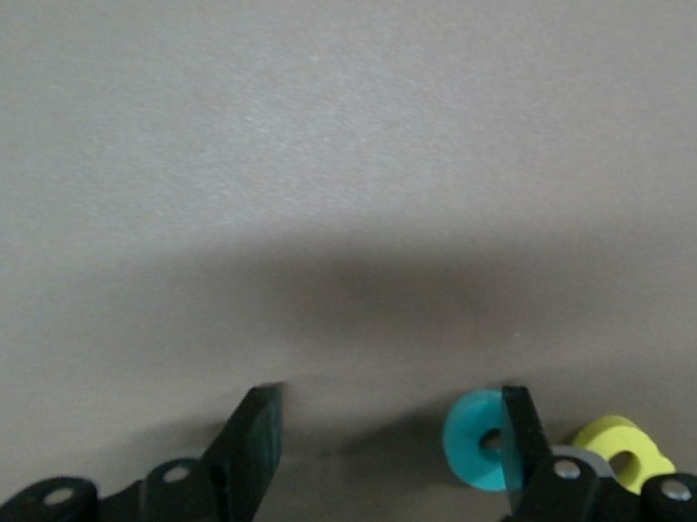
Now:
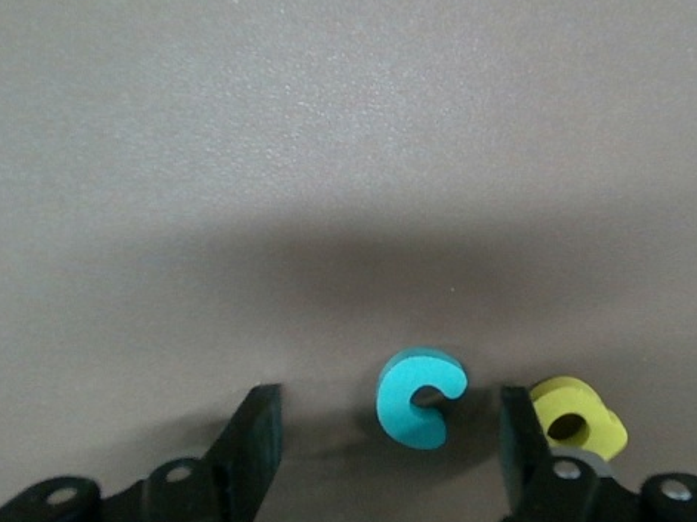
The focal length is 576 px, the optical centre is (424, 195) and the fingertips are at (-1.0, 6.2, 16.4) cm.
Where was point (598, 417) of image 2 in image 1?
[648, 453]
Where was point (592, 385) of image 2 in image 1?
[639, 423]
